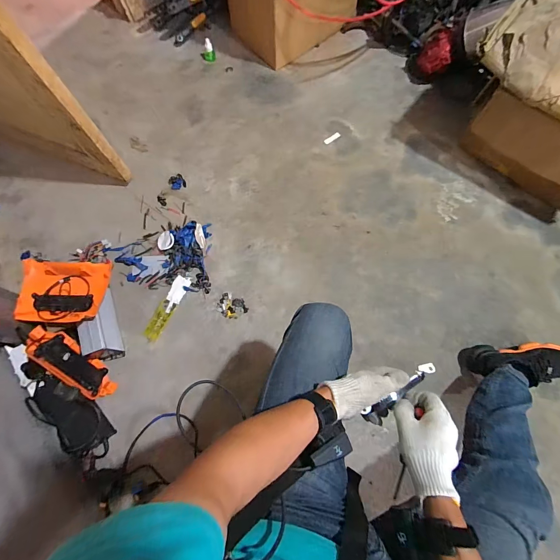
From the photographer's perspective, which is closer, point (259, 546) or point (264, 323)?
point (259, 546)

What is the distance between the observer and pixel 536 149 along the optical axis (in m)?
0.972

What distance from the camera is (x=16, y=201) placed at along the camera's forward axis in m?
1.138

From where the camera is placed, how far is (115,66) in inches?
51.77

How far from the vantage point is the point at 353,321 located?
1.010 metres

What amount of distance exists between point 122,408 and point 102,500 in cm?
22.3

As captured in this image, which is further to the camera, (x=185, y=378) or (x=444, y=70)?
(x=444, y=70)

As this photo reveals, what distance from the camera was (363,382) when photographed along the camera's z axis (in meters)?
0.488

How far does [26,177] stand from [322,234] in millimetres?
1120

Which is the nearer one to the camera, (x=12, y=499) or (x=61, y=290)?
(x=12, y=499)

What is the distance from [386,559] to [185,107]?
4.710 feet

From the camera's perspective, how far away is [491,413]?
72.3cm

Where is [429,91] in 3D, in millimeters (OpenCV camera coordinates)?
(573, -722, 1183)

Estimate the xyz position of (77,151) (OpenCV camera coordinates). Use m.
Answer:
(-0.701, -0.446, 1.070)

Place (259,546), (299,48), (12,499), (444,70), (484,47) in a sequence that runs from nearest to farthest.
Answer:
(259,546), (12,499), (484,47), (444,70), (299,48)

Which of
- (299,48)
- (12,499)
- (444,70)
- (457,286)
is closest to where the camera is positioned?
(12,499)

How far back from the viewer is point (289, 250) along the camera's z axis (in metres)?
1.057

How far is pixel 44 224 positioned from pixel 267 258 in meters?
0.792

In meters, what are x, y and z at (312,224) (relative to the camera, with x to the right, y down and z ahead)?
(0.115, -0.194, 1.080)

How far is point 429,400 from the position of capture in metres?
0.493

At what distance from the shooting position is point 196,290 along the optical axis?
101.5 cm

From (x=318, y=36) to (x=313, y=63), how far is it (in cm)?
9.1

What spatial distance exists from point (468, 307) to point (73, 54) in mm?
1815
